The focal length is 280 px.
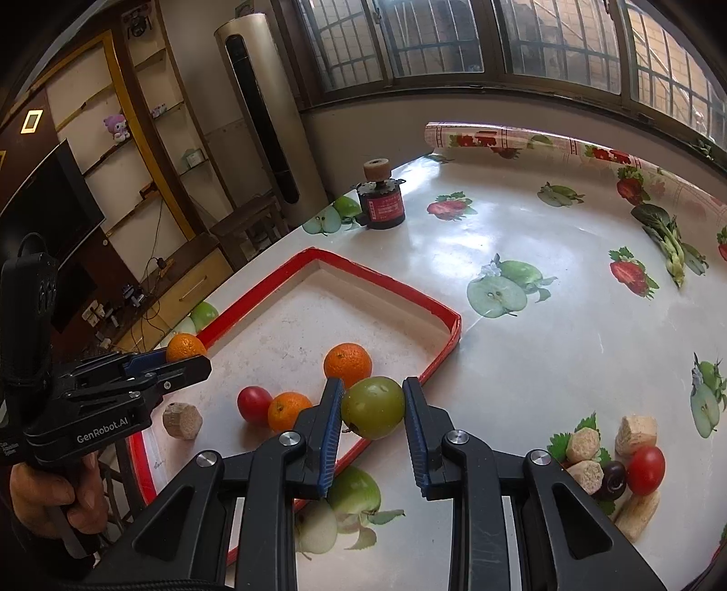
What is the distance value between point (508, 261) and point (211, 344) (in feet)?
1.106

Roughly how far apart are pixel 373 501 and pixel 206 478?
0.456 ft

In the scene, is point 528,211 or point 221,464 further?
point 528,211

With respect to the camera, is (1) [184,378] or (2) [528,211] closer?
(1) [184,378]

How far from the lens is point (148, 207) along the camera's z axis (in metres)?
1.370

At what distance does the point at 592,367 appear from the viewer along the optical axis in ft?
0.571

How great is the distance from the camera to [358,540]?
0.138 m

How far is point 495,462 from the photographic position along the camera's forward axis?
67 millimetres

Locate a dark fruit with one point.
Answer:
(611, 480)

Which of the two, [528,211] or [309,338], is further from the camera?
[528,211]

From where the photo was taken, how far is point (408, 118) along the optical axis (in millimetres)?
1258

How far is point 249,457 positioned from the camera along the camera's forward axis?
0.068 meters

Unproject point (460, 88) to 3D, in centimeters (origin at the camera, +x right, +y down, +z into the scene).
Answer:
(42.0, -104.7, 94.1)

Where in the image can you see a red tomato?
(645,469)

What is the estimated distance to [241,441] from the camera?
0.199 m

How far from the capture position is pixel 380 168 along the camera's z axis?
31.2cm

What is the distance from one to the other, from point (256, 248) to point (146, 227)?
2.878ft

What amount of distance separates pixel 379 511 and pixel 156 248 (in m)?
2.165

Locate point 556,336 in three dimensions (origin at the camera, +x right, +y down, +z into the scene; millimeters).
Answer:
(160, 20, 203)

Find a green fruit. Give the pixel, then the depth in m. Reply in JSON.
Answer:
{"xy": [373, 407], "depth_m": 0.101}
